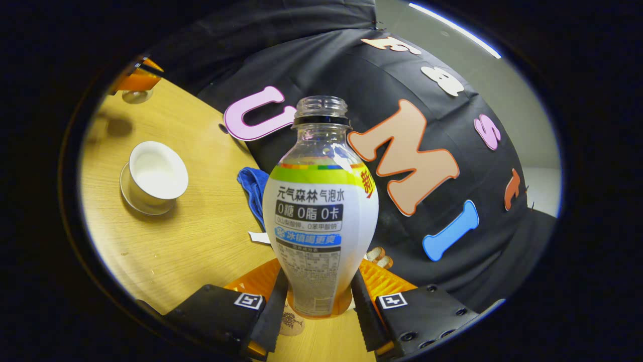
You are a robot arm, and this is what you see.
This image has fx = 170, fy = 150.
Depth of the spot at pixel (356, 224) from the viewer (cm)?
6.5 centimeters.
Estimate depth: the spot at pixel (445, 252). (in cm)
44.7 centimeters.
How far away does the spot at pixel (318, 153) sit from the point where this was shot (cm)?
7.2 centimeters.
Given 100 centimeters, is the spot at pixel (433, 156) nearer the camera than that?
Yes.
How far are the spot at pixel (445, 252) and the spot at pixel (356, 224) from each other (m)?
0.674 meters.
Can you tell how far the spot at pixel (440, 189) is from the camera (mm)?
469 millimeters.
